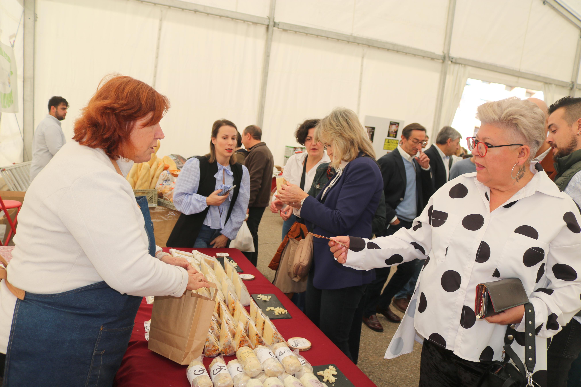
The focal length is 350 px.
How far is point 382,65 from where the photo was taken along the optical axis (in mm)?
7984

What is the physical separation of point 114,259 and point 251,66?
673cm

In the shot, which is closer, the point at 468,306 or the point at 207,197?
the point at 468,306

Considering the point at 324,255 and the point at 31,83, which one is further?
the point at 31,83

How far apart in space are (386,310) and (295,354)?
2.34 meters

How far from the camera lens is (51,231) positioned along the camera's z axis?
99 cm

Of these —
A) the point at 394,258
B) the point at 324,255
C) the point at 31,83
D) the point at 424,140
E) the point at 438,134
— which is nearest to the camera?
the point at 394,258

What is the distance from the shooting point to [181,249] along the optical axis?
2432mm

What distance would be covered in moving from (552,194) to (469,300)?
47cm

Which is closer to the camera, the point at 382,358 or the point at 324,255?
the point at 324,255

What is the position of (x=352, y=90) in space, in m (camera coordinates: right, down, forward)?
(1.37, -2.29, 7.86)

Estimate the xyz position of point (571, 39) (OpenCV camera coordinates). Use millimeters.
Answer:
(7437, -4078, 9375)

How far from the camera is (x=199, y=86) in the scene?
22.4ft

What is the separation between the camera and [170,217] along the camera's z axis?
4098 millimetres

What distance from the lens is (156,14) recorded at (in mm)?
6363

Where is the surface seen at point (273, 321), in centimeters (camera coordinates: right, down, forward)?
(-8, 61, 168)

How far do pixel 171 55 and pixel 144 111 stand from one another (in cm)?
616

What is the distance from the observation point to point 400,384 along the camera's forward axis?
2.45m

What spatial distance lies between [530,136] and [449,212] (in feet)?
1.24

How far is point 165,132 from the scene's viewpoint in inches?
256

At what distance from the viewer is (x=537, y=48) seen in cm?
912

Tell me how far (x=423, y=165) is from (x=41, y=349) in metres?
3.34

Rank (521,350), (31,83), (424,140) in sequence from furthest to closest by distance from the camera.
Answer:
(31,83), (424,140), (521,350)
